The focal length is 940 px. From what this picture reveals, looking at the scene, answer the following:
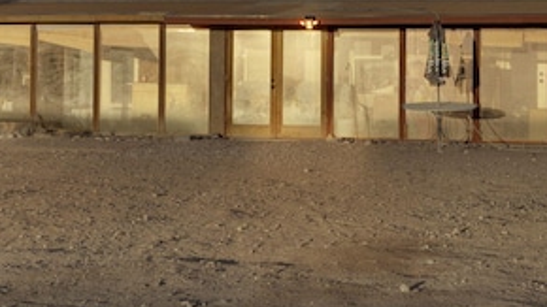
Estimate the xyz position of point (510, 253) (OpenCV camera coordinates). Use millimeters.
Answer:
(2044, 864, 8152)

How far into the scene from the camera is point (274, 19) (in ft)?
59.5

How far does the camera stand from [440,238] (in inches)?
347

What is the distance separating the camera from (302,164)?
14.3 meters

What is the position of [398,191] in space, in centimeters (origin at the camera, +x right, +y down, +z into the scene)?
(155, 47, 1163)

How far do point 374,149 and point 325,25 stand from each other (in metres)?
3.02

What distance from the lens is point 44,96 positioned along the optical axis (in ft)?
64.6

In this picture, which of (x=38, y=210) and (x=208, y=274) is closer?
(x=208, y=274)

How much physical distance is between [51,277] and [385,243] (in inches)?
119

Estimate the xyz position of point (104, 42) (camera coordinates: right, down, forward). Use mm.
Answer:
(-3483, -2295, 19419)

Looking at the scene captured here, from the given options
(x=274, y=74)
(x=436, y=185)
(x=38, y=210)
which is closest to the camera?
(x=38, y=210)

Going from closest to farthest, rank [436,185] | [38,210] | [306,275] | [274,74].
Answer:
[306,275] < [38,210] < [436,185] < [274,74]

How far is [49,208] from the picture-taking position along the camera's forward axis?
10.3m

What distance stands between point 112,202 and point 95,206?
0.29m

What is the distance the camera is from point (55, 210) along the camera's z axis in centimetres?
1023

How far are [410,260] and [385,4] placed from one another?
39.8ft

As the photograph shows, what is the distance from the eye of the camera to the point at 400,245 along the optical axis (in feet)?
27.9

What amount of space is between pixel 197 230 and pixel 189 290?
2.29 metres

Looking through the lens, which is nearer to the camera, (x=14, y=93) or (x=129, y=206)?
(x=129, y=206)

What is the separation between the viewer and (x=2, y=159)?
1487cm

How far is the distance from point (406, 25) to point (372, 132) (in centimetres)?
219

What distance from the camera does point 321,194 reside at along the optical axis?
37.2 ft

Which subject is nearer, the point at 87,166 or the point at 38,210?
the point at 38,210
